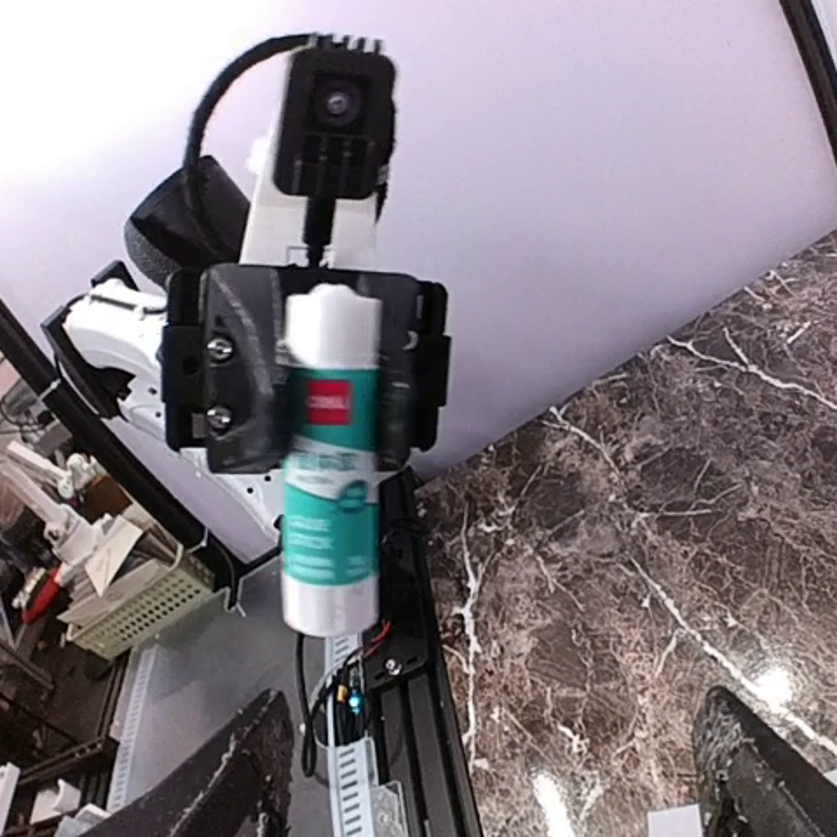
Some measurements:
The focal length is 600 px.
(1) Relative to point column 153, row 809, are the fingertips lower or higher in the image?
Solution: higher
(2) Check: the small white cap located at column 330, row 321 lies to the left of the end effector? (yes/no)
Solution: yes
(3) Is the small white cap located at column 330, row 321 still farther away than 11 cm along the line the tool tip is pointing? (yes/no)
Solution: no
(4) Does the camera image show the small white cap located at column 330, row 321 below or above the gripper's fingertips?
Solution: above
